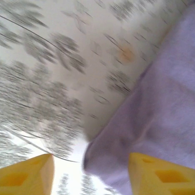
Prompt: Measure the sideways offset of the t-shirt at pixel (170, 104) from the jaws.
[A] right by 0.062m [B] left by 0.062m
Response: [A] right by 0.062m

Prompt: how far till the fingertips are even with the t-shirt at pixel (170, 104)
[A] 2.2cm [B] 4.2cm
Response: [B] 4.2cm

